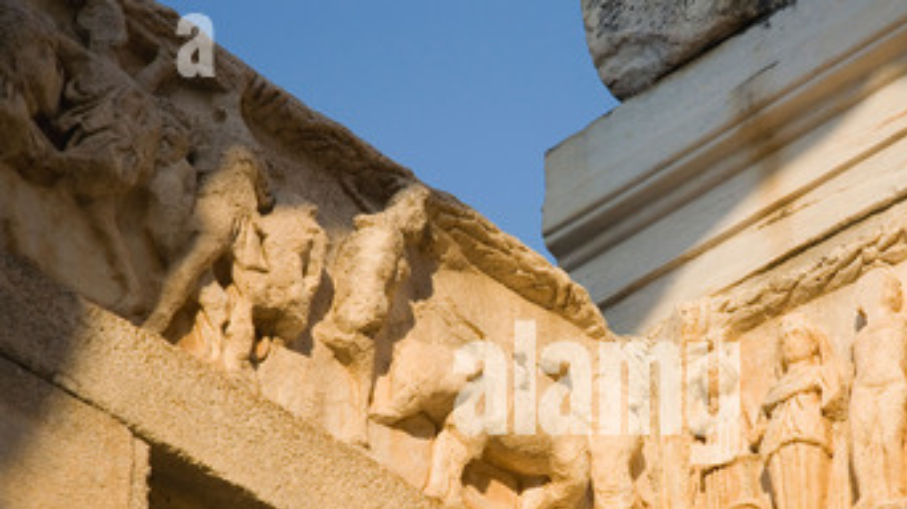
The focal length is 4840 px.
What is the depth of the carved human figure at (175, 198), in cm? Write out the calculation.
Opposite edges: (184, 123), (164, 267)
Actual size ≈ 29.9 cm
Apparent size = √((184 - 164)² + (267 - 123)²) = 145 px
Distance = focal length · actual size / apparent size = 4840 · 29.9 / 145 = 998.0 cm
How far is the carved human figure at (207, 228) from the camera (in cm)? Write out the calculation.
Opposite edges: (263, 165), (142, 326)
Actual size ≈ 42.3 cm
Apparent size = √((263 - 142)² + (326 - 165)²) = 201 px
Distance = focal length · actual size / apparent size = 4840 · 42.3 / 201 = 1018.6 cm
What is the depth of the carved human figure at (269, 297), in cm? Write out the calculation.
Opposite edges: (275, 205), (263, 358)
Actual size ≈ 32.6 cm
Apparent size = √((275 - 263)² + (358 - 205)²) = 153 px
Distance = focal length · actual size / apparent size = 4840 · 32.6 / 153 = 1031.3 cm
